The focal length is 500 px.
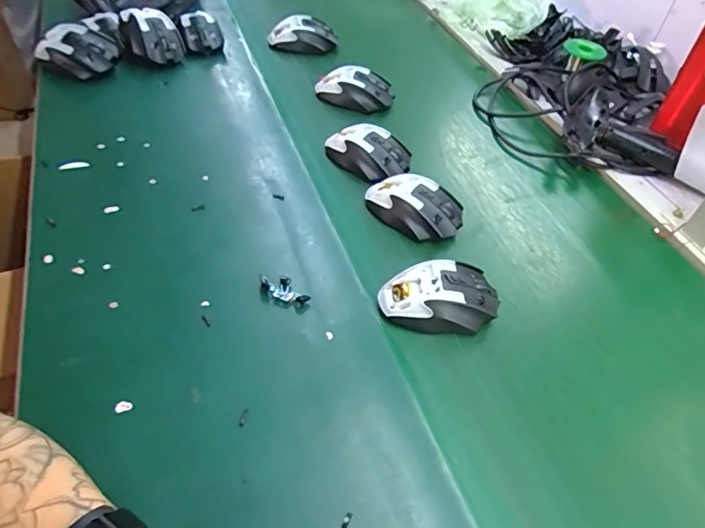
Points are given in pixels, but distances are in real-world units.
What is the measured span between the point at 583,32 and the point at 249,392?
979 millimetres

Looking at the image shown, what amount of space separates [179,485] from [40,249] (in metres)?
0.29

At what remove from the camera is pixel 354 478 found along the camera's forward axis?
1.224ft

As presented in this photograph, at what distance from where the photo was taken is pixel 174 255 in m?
0.52

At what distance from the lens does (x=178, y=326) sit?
18.11 inches

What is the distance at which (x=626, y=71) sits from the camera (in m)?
0.82

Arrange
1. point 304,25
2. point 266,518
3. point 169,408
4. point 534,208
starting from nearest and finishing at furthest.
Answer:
1. point 266,518
2. point 169,408
3. point 534,208
4. point 304,25

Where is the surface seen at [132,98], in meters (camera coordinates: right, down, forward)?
(-0.303, -0.228, 0.714)

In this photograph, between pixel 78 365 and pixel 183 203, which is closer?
pixel 78 365

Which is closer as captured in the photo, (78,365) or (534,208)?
(78,365)

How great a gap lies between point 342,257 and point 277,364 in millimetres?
141

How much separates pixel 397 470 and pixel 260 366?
14.5cm

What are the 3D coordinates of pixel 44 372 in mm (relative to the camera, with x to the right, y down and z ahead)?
(-247, 88, 415)

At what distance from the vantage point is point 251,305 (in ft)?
1.58

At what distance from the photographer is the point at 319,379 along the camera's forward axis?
16.98 inches

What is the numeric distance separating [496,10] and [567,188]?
1.566ft

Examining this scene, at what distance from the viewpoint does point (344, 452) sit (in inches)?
15.21

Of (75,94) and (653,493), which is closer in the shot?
(653,493)

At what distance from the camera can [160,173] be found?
60.7 cm

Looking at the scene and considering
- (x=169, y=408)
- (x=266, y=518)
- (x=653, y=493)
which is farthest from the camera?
(x=653, y=493)

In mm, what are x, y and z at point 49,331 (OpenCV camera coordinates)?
(-259, 58, 442)

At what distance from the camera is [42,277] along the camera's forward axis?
0.49 m

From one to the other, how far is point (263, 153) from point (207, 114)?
0.12 metres
